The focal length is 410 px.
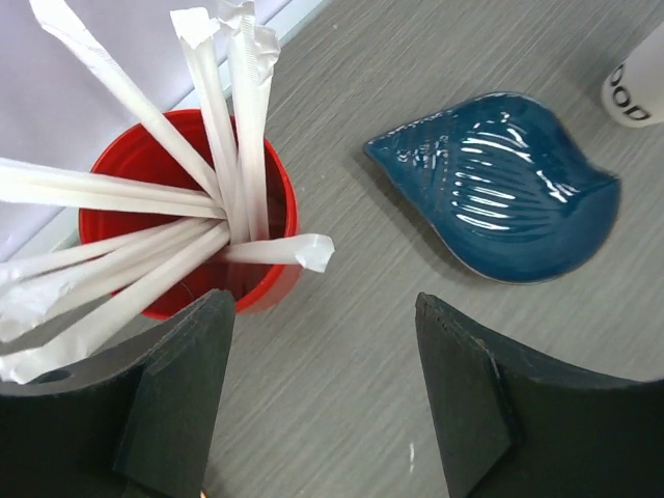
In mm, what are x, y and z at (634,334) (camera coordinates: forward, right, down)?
(353, 264, 73)

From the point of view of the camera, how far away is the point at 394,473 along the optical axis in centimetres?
32.9

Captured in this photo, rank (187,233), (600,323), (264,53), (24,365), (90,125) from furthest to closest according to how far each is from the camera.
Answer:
1. (600,323)
2. (90,125)
3. (187,233)
4. (264,53)
5. (24,365)

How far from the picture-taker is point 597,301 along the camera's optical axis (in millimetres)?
356

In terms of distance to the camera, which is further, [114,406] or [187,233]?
[187,233]

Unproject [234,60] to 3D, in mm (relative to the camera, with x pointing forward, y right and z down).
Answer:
(160, -39, -75)

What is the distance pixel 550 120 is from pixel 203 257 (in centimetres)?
30.5

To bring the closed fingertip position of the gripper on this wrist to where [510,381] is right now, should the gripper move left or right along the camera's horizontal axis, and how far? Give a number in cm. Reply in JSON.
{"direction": "right", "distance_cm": 3.6}

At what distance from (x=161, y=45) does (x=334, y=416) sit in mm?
329

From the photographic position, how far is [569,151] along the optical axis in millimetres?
345

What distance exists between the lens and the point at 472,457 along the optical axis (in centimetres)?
9.3

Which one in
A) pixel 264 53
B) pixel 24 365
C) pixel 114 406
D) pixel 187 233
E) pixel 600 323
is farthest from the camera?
pixel 600 323

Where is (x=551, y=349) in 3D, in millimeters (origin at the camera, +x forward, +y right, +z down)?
(349, 188, 84)

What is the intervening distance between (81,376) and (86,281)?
106mm

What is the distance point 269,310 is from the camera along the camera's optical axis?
343 mm

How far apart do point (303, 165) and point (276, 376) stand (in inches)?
7.16

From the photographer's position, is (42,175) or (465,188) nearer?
(42,175)

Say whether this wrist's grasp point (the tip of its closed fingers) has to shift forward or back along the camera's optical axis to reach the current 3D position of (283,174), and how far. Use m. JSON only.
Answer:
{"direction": "forward", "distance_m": 0.062}

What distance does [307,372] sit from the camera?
13.28 inches

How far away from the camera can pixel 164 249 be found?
21.2 cm

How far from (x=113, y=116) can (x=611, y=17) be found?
473 millimetres

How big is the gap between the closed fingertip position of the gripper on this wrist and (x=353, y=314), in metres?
0.200

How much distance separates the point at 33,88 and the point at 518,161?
14.45 inches

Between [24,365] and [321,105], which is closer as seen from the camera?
[24,365]

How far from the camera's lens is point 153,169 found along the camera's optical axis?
23.3 cm

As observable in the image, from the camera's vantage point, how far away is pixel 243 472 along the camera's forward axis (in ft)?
1.064

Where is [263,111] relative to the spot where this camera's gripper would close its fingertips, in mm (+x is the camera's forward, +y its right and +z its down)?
(34, -28, -81)
